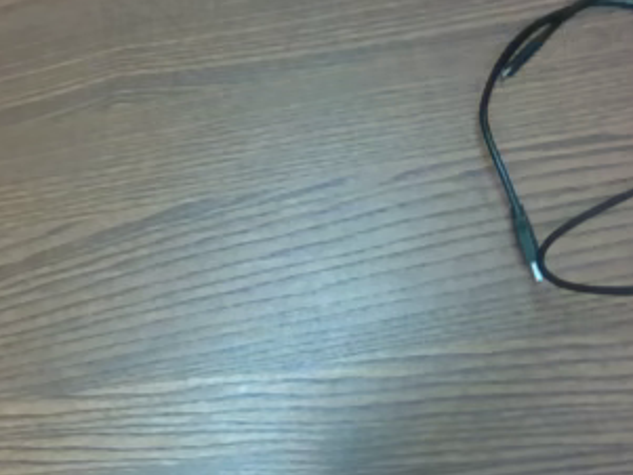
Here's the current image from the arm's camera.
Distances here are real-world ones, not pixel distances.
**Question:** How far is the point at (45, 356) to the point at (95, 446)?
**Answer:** It's about 2.8 inches.

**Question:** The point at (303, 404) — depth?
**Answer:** Roughly 17.2 inches from the viewpoint.

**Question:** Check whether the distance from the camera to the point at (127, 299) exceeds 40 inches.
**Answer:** no

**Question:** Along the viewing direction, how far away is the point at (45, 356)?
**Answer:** 17.7 inches or so.

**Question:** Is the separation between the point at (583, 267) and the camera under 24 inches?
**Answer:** yes

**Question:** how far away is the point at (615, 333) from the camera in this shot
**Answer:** I'd estimate 17.3 inches.

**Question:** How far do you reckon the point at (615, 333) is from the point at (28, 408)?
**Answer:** Approximately 15.1 inches.

